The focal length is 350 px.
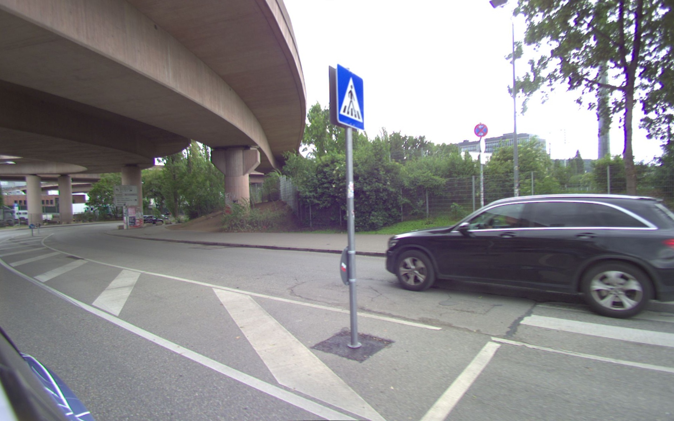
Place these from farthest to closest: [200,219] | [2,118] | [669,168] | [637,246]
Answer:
[200,219] > [2,118] > [669,168] > [637,246]

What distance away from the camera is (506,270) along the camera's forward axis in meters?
5.35

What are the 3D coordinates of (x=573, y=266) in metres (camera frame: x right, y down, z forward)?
(3.30, 0.76, 4.78)

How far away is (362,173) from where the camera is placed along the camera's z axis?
1763 cm

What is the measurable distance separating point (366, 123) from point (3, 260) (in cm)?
1554

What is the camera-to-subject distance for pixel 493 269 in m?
5.45

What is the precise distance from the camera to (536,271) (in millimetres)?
5070

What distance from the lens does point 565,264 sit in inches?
193

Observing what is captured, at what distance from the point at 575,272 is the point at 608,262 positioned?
1.36 feet

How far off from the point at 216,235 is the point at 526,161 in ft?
60.4

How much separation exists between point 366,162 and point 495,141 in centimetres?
867

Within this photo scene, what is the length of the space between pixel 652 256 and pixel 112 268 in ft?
39.2

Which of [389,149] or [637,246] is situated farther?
[389,149]

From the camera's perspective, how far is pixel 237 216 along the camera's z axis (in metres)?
24.4

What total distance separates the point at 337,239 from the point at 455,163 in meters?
7.35

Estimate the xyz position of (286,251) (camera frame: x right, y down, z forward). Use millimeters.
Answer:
(-1807, 1608, 13885)

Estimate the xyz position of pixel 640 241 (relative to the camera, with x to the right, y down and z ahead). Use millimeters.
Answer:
(3861, 392, 4380)

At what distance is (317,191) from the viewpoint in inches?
835

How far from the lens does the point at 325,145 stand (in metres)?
66.6

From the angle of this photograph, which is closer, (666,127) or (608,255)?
(608,255)

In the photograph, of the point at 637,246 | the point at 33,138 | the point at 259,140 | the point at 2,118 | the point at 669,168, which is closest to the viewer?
the point at 637,246

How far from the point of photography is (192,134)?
70.8 ft

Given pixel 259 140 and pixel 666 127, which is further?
pixel 259 140
